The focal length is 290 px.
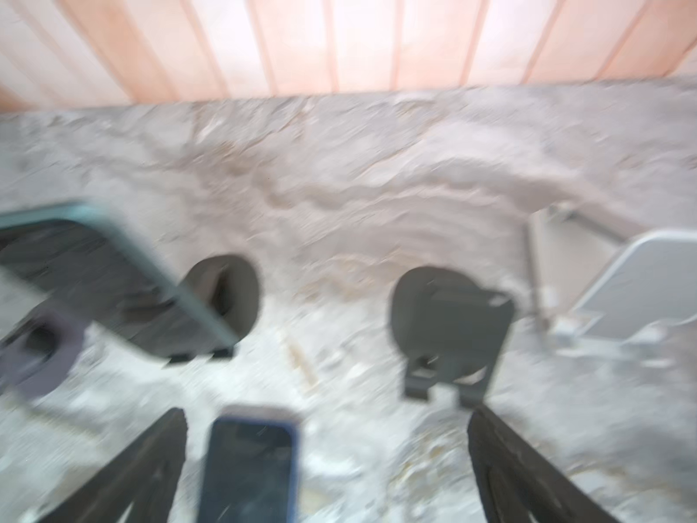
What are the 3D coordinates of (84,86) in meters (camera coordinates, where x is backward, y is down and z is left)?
(-0.358, -0.220, 0.353)

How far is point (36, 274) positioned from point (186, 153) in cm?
23.5

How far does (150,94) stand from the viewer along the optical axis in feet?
1.198

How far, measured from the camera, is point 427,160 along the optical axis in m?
0.299

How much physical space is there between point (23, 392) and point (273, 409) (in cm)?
23.7

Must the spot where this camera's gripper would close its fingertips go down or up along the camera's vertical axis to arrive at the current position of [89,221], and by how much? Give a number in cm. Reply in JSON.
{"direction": "up", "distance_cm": 6.4}

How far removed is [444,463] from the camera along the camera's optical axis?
21.3 centimetres

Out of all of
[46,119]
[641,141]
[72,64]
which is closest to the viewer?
[641,141]

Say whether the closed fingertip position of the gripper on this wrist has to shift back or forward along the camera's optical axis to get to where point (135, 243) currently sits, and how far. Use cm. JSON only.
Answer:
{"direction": "forward", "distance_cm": 3.1}

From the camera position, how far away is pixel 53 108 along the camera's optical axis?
0.379 meters

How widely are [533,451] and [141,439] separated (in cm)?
9.9

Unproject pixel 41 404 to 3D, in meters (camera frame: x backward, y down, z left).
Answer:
(-0.241, 0.120, 0.275)

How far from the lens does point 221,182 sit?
0.307 metres

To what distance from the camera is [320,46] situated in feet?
1.019

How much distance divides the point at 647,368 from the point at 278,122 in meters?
0.382

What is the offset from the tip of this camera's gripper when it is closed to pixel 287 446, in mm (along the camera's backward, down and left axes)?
(-121, 79, 38)

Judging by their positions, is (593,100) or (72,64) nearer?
(593,100)

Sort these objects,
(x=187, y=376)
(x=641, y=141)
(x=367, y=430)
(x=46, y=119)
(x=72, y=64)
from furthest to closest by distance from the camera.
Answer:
(x=46, y=119) → (x=72, y=64) → (x=641, y=141) → (x=187, y=376) → (x=367, y=430)

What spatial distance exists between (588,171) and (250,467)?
1.211 ft

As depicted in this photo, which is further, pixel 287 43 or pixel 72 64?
pixel 72 64

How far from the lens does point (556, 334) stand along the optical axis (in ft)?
0.728

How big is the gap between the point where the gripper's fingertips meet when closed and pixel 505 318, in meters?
0.133

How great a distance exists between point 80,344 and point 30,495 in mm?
111

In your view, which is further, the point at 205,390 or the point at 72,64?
the point at 72,64

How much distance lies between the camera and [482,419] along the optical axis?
0.091 m

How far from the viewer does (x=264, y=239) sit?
0.281m

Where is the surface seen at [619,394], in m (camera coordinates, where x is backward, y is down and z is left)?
(-0.222, 0.087, -0.188)
